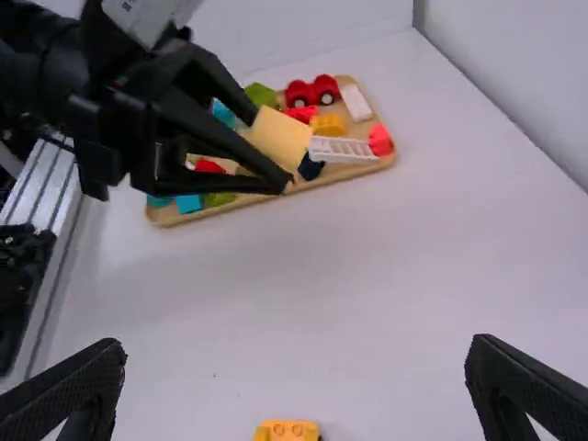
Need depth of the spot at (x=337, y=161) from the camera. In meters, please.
It's 0.496 meters away.
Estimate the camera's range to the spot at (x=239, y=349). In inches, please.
15.0 inches, roughly.
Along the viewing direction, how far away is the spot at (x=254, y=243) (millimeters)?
470 millimeters or so.
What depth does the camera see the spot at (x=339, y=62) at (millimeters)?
It's about 731 millimeters away.
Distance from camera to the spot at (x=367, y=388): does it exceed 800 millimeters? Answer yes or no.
no
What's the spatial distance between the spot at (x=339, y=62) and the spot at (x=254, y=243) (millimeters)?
Straight line: 463 millimeters.
